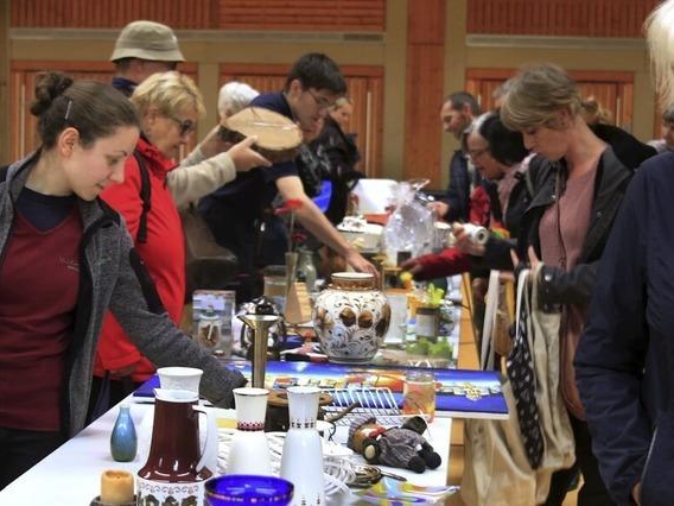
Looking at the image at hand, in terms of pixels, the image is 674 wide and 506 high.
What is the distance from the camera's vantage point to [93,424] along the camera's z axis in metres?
2.65

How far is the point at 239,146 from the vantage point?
4.51 metres

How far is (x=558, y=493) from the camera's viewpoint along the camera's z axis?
392 cm

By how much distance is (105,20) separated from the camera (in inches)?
464

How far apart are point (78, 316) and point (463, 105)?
21.4ft

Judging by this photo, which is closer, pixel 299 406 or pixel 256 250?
pixel 299 406

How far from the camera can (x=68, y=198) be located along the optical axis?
2.76 metres

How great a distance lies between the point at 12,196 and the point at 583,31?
9.42 metres

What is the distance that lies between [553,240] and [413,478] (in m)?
1.43

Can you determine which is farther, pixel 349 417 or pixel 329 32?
pixel 329 32

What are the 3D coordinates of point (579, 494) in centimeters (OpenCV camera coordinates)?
(66, 66, 332)

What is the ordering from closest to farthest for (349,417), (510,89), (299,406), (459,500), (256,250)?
(299,406) < (349,417) < (510,89) < (459,500) < (256,250)

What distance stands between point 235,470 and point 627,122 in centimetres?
1001

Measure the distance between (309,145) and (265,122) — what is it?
2281 mm

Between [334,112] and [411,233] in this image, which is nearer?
[411,233]

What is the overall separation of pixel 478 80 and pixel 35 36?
14.2ft

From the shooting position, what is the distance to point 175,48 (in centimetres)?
501

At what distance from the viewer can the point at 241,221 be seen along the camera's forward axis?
208 inches

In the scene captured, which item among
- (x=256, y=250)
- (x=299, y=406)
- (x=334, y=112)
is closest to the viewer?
(x=299, y=406)

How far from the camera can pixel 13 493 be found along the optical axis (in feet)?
6.82

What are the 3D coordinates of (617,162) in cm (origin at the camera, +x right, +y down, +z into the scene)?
(79, -26, 341)

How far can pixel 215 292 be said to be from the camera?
12.4 ft

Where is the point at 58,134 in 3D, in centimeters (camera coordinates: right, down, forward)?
(-63, -27, 273)
